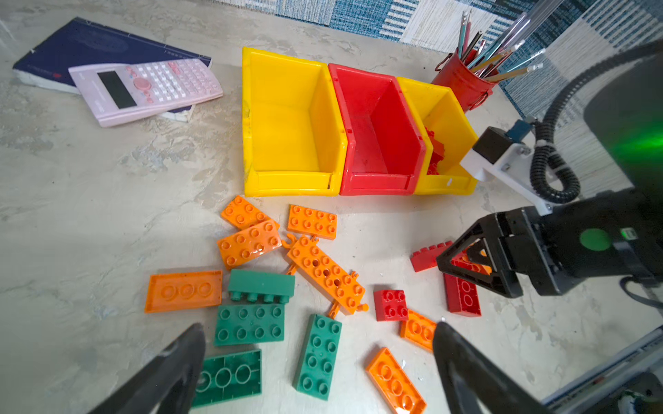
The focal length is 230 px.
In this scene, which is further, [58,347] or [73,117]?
[73,117]

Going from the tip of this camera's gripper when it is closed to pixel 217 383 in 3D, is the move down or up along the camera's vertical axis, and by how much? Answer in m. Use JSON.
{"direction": "down", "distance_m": 0.091}

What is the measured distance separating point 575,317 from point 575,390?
11.0cm

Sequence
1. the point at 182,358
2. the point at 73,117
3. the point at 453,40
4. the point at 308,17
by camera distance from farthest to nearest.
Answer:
the point at 453,40
the point at 308,17
the point at 73,117
the point at 182,358

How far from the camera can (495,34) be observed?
68.8cm

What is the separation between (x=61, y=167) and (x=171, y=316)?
0.638ft

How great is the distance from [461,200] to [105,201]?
51.2cm

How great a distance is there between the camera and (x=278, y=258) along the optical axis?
0.275 meters

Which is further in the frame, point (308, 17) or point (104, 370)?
point (308, 17)

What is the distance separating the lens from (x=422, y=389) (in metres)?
0.258

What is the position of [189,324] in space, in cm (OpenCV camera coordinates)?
(-12.4, 11.2, 22.3)

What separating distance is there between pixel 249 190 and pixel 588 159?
0.809 m

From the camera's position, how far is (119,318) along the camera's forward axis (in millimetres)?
209

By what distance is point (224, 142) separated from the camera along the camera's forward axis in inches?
12.73

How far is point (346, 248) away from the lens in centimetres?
30.6

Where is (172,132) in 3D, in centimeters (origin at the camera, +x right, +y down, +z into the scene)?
(-19.3, -8.3, 30.6)

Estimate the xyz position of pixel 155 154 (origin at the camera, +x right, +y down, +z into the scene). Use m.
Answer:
(-0.202, -0.053, 0.287)

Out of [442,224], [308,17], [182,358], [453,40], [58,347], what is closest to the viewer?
[182,358]

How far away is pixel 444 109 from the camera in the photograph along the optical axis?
42.5cm

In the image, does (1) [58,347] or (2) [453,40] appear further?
(2) [453,40]

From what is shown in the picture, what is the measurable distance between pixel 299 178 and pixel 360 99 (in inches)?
8.04

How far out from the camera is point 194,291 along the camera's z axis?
226 mm

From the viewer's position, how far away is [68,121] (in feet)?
0.895

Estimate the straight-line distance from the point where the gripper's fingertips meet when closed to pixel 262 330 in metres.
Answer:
0.153

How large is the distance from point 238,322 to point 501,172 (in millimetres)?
288

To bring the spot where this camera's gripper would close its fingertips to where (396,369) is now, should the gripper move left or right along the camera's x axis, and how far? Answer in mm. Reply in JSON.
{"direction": "right", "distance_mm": 85}

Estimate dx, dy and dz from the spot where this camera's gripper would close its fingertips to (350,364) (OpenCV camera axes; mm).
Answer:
(34, 114, 154)
